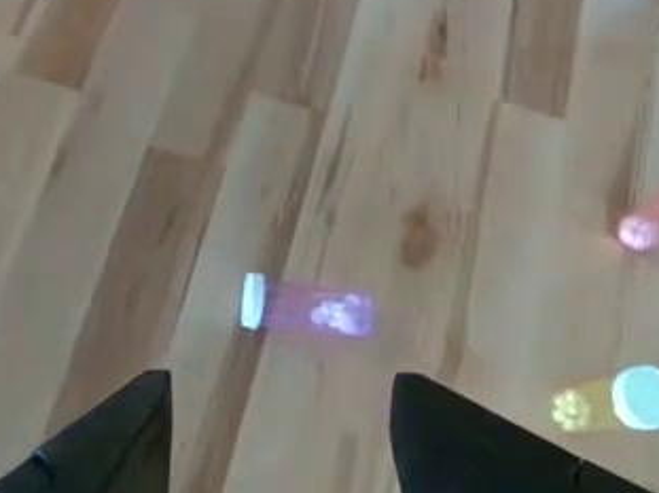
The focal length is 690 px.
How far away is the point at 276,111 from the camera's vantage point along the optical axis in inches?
15.14

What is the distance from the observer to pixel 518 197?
39.9cm

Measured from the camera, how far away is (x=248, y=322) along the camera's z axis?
1.091 feet

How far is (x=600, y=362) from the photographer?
376 millimetres

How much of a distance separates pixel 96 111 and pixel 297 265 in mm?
137

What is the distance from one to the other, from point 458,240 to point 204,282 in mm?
139

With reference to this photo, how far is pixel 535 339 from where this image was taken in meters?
0.372

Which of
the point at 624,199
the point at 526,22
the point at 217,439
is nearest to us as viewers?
the point at 217,439

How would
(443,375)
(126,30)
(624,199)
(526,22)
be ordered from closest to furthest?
1. (443,375)
2. (126,30)
3. (624,199)
4. (526,22)

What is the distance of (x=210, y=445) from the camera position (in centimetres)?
31.7

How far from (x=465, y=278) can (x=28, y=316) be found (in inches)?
8.85

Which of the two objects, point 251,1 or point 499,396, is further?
point 251,1

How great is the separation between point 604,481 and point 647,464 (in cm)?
32.8

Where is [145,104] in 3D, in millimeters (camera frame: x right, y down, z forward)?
(-101, -77, 369)

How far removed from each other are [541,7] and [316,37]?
0.143 metres

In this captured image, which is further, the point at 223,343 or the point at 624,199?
the point at 624,199

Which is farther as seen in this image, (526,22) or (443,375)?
(526,22)

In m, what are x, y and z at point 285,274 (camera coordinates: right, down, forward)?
(-0.024, 0.014, 0.354)

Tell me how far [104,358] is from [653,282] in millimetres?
296

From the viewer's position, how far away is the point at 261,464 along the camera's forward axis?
12.58 inches

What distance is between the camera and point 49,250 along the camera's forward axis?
0.331 meters

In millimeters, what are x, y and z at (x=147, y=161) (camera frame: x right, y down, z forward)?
(-97, -45, 358)

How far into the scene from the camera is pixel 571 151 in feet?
1.366
